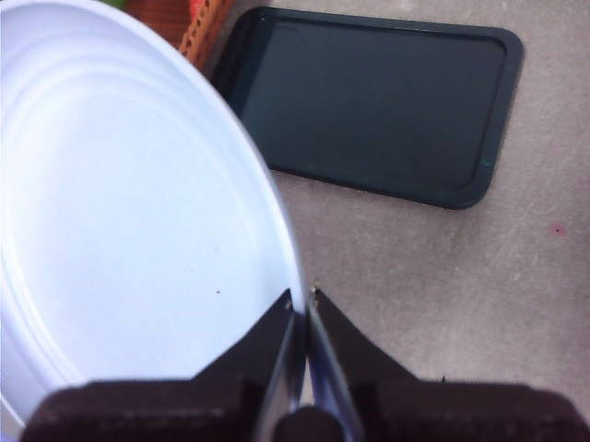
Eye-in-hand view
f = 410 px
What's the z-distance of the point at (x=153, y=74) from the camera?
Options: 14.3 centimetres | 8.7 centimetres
14.3 centimetres
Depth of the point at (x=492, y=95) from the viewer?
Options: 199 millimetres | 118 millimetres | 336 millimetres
336 millimetres
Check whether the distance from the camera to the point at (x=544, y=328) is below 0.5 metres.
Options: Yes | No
Yes
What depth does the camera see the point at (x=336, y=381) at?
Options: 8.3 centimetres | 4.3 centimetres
8.3 centimetres
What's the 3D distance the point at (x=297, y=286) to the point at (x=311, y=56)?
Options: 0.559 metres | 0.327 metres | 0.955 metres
0.327 metres
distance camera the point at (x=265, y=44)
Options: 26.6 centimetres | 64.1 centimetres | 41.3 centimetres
41.3 centimetres
